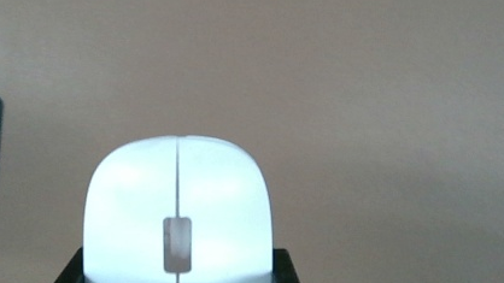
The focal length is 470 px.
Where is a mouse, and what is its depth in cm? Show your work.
Pixel: (179, 212)
Edges: (83, 266), (271, 264)
Span in pixels = sqrt((271 - 83)^2 + (266 - 264)^2) = 188 px
Physical span ≈ 5.6 cm
Distance from the camera = focal length * physical span / span in pixels = 470 * 5.6 / 188 = 14.0 cm
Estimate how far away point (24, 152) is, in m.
0.411
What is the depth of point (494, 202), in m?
0.410
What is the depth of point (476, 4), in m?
0.413
